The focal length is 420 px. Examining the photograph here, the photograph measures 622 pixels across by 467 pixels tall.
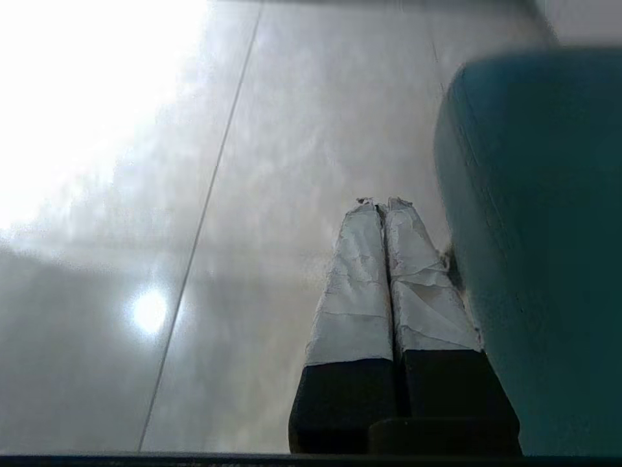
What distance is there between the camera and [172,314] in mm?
826

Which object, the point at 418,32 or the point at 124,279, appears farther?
the point at 418,32

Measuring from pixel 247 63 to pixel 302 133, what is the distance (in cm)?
36.8

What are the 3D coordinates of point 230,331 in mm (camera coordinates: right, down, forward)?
(-150, 184, 808)

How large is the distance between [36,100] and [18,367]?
0.770m

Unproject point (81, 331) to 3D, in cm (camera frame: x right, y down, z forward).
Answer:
(-41.9, 18.0, 80.2)

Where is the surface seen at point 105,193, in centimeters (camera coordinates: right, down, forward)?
(-47.0, -9.1, 100.3)

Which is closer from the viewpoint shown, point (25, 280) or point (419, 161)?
point (25, 280)

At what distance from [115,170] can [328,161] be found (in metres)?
0.518

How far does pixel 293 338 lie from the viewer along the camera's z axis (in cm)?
80.1

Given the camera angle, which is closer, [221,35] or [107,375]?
[107,375]

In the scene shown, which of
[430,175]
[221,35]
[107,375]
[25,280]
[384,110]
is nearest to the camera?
[107,375]

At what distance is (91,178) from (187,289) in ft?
1.324

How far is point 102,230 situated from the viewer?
94.2cm

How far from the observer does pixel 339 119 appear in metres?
1.192

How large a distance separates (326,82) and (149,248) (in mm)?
740

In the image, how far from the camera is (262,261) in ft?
2.964

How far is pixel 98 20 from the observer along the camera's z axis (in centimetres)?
145.8

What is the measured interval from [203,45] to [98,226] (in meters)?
0.756

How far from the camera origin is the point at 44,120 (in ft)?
3.761

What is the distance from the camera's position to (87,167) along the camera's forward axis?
3.454ft

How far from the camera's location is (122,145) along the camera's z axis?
1.101 metres

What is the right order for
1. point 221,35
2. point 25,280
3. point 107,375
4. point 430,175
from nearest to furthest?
point 107,375 < point 25,280 < point 430,175 < point 221,35
